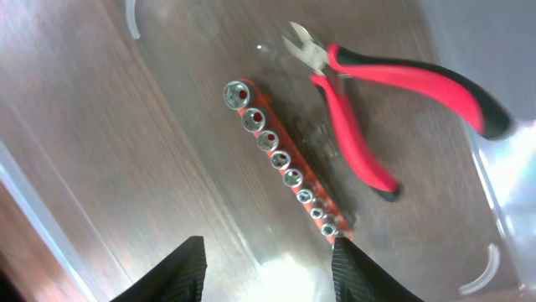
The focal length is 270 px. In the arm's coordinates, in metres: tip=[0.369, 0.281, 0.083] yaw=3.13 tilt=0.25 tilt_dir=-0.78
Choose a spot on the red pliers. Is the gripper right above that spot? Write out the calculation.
Red pliers: pixel (425, 78)
Spot straight below the gripper: (287, 179)
Error right in the image ≈ 0.072 m
Error up in the image ≈ 0.059 m
Image right, in the arm's axes = (cos(yaw), sin(yaw)) = (cos(3.13), sin(3.13)) = (-1.000, 0.012)
Image up, in the arm's axes = (-sin(yaw), cos(yaw)) = (-0.012, -1.000)
Move = error right × image right + error up × image up = 0.072 × (-1.000, 0.012) + 0.059 × (-0.012, -1.000) = (-0.073, -0.058) m
Goal = tip + move = (0.369, 0.281) + (-0.073, -0.058) = (0.296, 0.223) m
Length of the move = √((-0.073)² + (-0.058)²) = 0.093 m
Lined up (within 0.02 m)? 0.093 ≥ 0.02, so no
